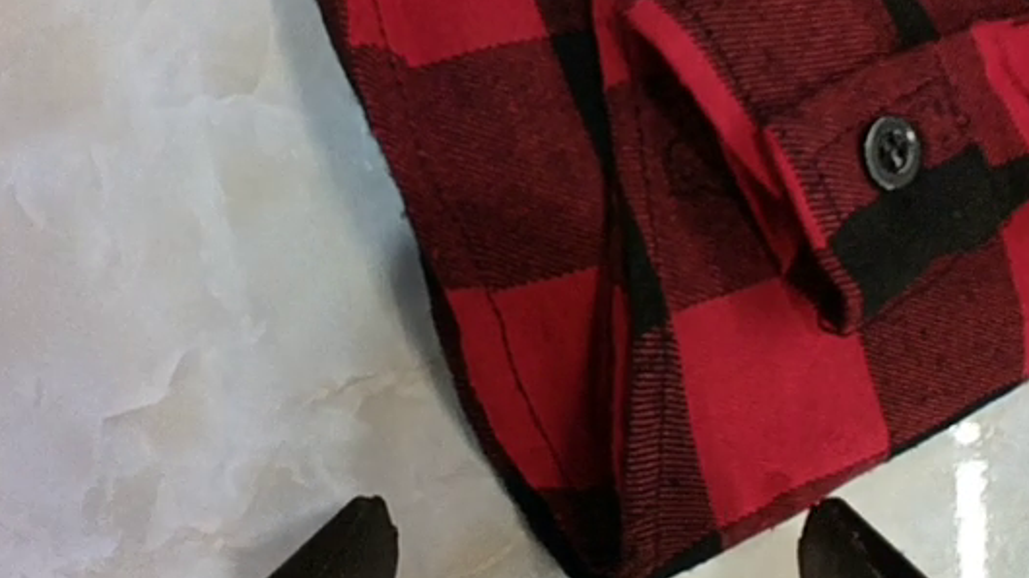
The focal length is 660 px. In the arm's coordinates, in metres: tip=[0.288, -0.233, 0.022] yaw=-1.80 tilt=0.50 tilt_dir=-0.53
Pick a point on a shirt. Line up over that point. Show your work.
Shirt: pixel (783, 70)
Where the gripper would land: (583, 501)
Gap right in the picture ≈ 0.029 m
Gap up in the picture ≈ 0.073 m
Picture right, in the arm's axes = (cos(yaw), sin(yaw)) = (cos(-1.80), sin(-1.80)) = (-0.227, -0.974)
Picture up, in the arm's axes = (-sin(yaw), cos(yaw)) = (0.974, -0.227)
Move = gap right × picture right + gap up × picture up = 0.029 × (-0.227, -0.974) + 0.073 × (0.974, -0.227) = (0.065, -0.045) m
Target = tip + move = (0.288, -0.233) + (0.065, -0.045) = (0.353, -0.278) m
Distance to move = √(0.065² + (-0.045)²) = 0.079 m
Lined up to begin with (within 0.02 m)? 0.079 ≥ 0.02, so no
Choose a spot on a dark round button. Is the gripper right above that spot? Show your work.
Dark round button: pixel (892, 148)
Where the gripper would land: (583, 501)
Gap right in the picture ≈ 0.048 m
Gap up in the picture ≈ 0.060 m
Picture right, in the arm's axes = (cos(yaw), sin(yaw)) = (cos(-1.80), sin(-1.80)) = (-0.227, -0.974)
Picture up, in the arm's axes = (-sin(yaw), cos(yaw)) = (0.974, -0.227)
Move = gap right × picture right + gap up × picture up = 0.048 × (-0.227, -0.974) + 0.060 × (0.974, -0.227) = (0.048, -0.060) m
Target = tip + move = (0.288, -0.233) + (0.048, -0.060) = (0.336, -0.293) m
Distance to move = √(0.048² + (-0.060)²) = 0.077 m
Lined up (within 0.02 m)? 0.077 ≥ 0.02, so no
